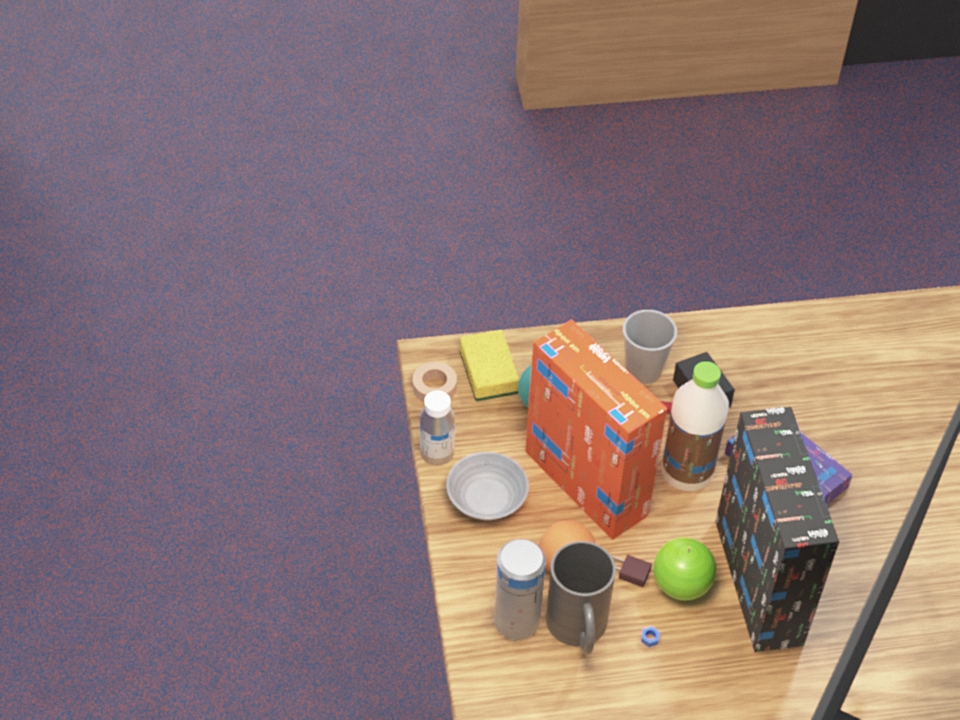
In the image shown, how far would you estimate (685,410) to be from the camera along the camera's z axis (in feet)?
6.21

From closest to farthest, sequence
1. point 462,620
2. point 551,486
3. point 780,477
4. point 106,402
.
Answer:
point 780,477, point 462,620, point 551,486, point 106,402

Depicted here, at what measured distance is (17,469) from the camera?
3.13m

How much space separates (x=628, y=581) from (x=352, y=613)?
113.8 cm

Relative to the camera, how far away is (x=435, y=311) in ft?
11.22

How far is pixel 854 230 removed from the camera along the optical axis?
11.822 feet

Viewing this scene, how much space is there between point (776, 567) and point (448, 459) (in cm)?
46.2

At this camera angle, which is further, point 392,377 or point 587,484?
point 392,377

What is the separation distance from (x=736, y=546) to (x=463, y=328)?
157.7cm

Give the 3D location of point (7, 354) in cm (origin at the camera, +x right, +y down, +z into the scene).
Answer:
(-96.2, -1.1, 332.0)

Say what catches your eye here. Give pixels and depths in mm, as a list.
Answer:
- nut [650,632]: 1856 mm

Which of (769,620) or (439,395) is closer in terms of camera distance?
(769,620)

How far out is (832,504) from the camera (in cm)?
198.3

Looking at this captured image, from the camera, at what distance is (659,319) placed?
6.817 feet

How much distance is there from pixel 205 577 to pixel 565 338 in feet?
4.40

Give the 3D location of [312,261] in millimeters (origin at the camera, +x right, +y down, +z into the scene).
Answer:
(-360, -212, 3507)

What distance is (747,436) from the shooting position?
178.2 cm

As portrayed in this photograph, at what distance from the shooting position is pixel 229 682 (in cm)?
285.0
